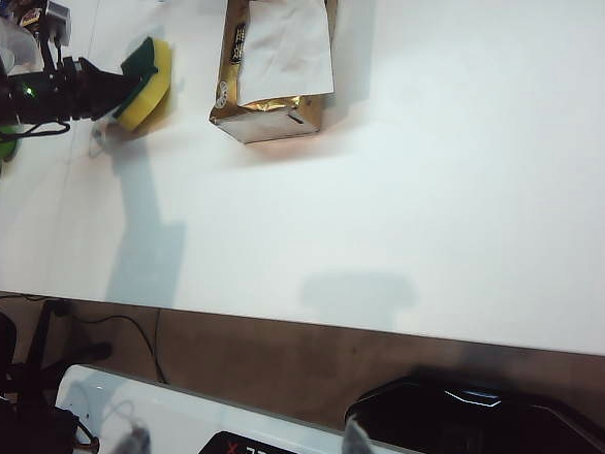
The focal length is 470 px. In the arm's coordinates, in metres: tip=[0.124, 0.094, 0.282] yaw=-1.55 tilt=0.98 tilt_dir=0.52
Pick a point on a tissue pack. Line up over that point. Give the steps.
Tissue pack: pixel (277, 118)
Where the gripper would land: (526, 397)
Gap right in the image ≈ -0.169 m
Gap up in the image ≈ 0.233 m
Image right, in the arm's axes = (cos(yaw), sin(yaw)) = (cos(-1.55), sin(-1.55)) = (0.021, -1.000)
Image up, in the arm's axes = (-sin(yaw), cos(yaw)) = (1.000, 0.021)
Move = gap right · image right + gap up · image up = -0.169 · (0.021, -1.000) + 0.233 · (1.000, 0.021) = (0.229, 0.174) m
Target = tip + move = (0.124, 0.094) + (0.229, 0.174) = (0.353, 0.268) m
Length of the move = √(0.229² + 0.174²) = 0.288 m
Lined up before moving (within 0.02 m)? 0.288 ≥ 0.02, so no
